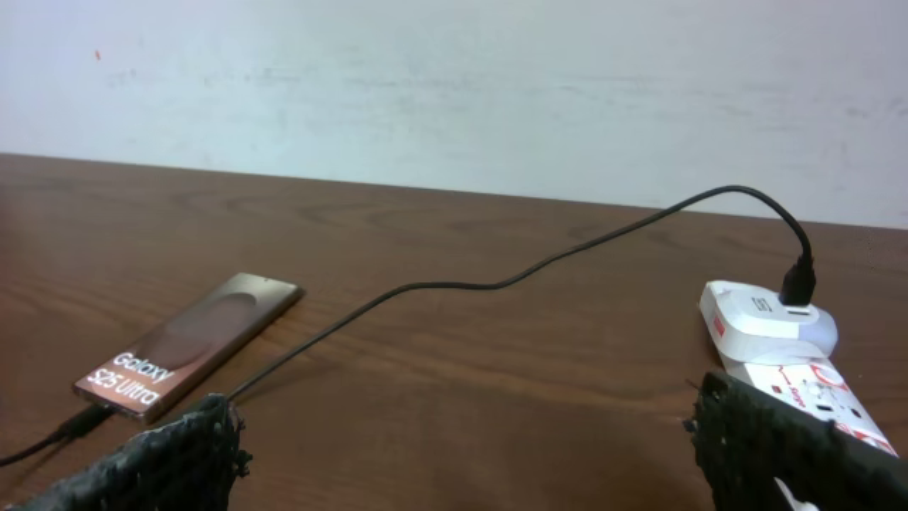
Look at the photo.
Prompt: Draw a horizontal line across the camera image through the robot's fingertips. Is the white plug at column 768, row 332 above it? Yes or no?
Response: yes

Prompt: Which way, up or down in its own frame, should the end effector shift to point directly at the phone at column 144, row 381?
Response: down

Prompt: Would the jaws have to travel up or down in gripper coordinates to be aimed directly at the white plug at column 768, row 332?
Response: down

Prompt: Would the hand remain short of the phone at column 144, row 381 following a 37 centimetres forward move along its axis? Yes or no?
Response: no

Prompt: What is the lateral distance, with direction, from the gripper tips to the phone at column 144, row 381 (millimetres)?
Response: 214 millimetres left

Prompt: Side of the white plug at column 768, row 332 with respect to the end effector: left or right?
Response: right

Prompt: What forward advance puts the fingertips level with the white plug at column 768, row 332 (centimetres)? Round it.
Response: around 18 centimetres

